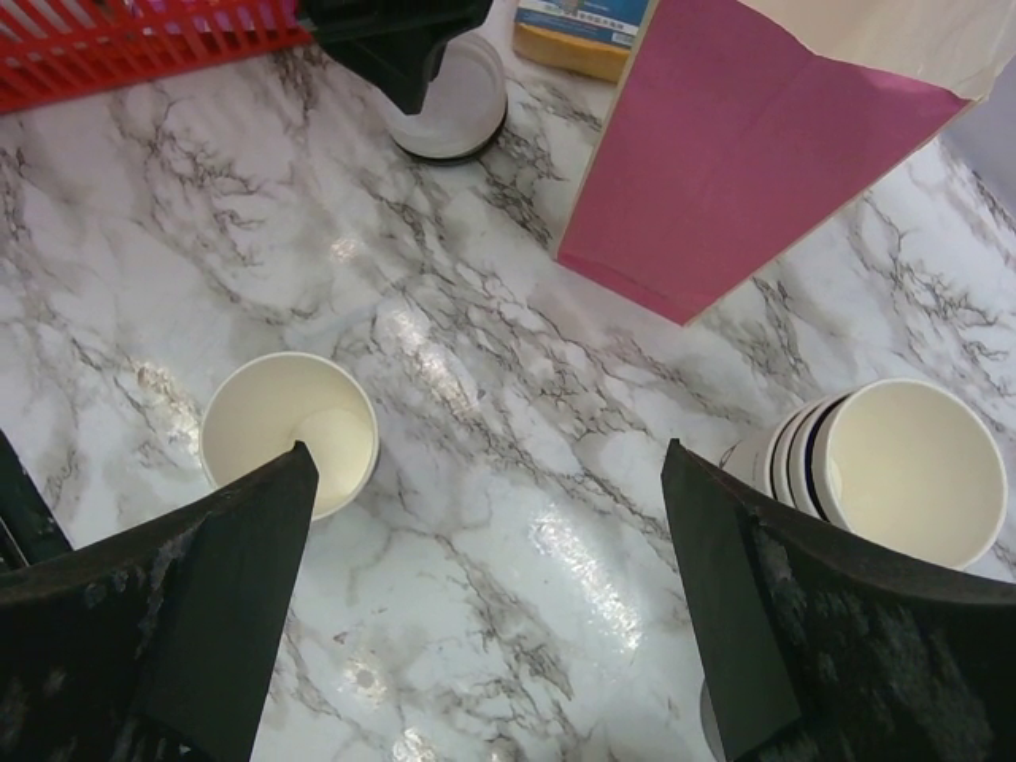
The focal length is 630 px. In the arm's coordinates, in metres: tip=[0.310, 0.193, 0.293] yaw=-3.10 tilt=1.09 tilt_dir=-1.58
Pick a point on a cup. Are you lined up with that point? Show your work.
Cup: pixel (288, 397)
Going straight down, the gripper lands at: (469, 504)
Offset right in the picture ≈ -0.110 m
Offset up in the picture ≈ 0.062 m
Picture right, in the arm's axes = (cos(yaw), sin(yaw)) = (cos(-3.10), sin(-3.10)) = (-0.999, -0.042)
Picture up, in the arm's axes = (-sin(yaw), cos(yaw)) = (0.042, -0.999)
Move = offset right × picture right + offset up × picture up = -0.110 × (-0.999, -0.042) + 0.062 × (0.042, -0.999) = (0.112, -0.057) m
New position = tip + move = (0.310, 0.193) + (0.112, -0.057) = (0.422, 0.136) m
Distance to move = √(0.112² + (-0.057)²) = 0.126 m
Lined up (within 0.02 m)? 0.126 ≥ 0.02, so no
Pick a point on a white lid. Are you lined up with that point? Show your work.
White lid: pixel (461, 118)
Going straight down, the gripper lands at: (469, 504)
Offset right in the picture ≈ -0.007 m
Offset up in the picture ≈ 0.265 m
Picture right, in the arm's axes = (cos(yaw), sin(yaw)) = (cos(-3.10), sin(-3.10)) = (-0.999, -0.042)
Picture up, in the arm's axes = (-sin(yaw), cos(yaw)) = (0.042, -0.999)
Move = offset right × picture right + offset up × picture up = -0.007 × (-0.999, -0.042) + 0.265 × (0.042, -0.999) = (0.018, -0.264) m
New position = tip + move = (0.310, 0.193) + (0.018, -0.264) = (0.328, -0.071) m
Distance to move = √(0.018² + (-0.264)²) = 0.265 m
Lined up (within 0.02 m)? 0.265 ≥ 0.02, so no
